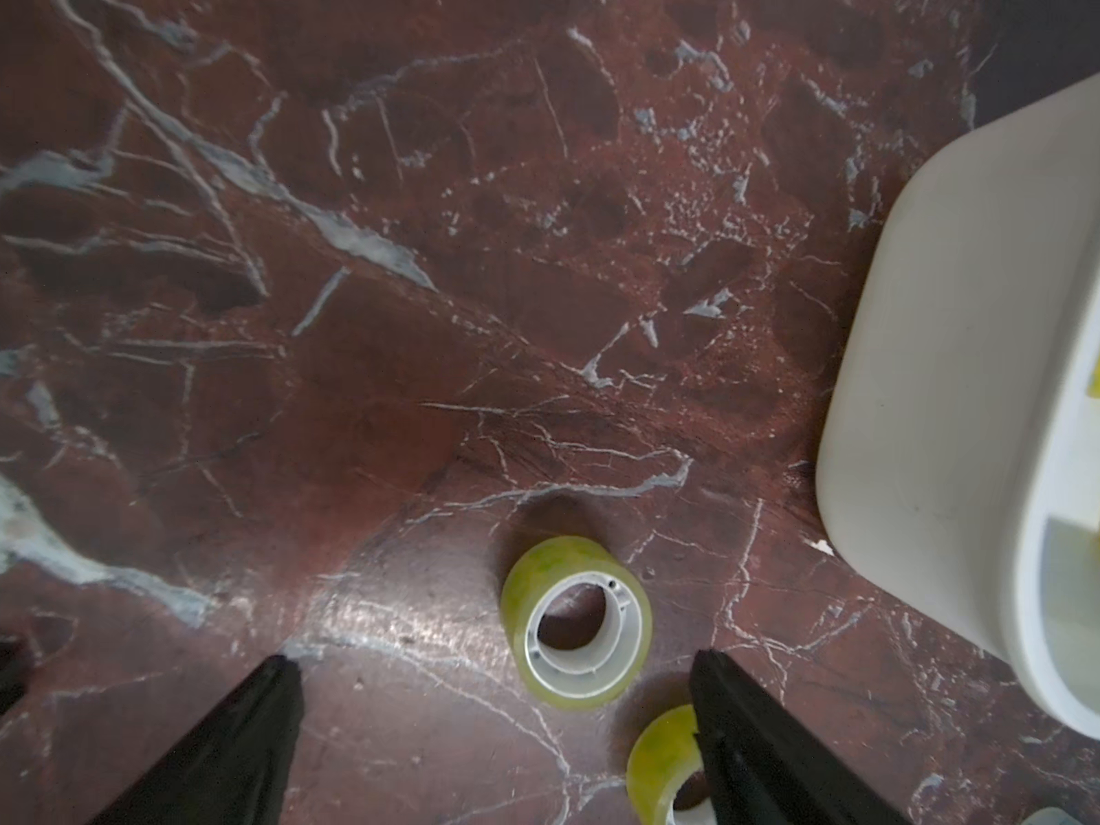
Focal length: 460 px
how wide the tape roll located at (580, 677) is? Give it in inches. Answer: about 1.6 in
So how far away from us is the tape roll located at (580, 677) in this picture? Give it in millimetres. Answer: about 138 mm
